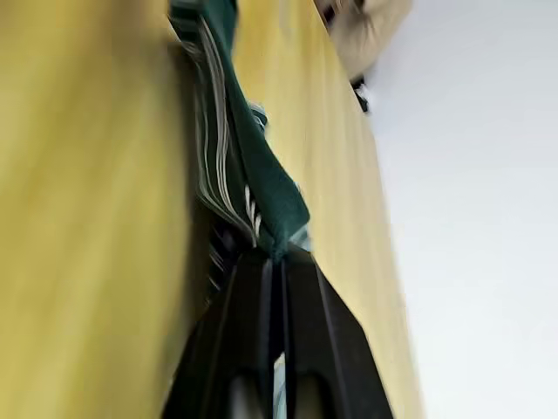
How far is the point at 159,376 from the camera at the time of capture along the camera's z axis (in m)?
0.16

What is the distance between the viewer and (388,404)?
0.05 metres

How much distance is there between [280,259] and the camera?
3.17 inches

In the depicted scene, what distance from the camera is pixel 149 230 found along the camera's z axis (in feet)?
0.58

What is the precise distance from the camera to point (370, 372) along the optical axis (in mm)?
57

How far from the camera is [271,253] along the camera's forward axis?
0.277ft

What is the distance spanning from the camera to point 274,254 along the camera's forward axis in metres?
0.08

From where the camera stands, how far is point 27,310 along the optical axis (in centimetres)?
12.7

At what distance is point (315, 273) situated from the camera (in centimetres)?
7.3
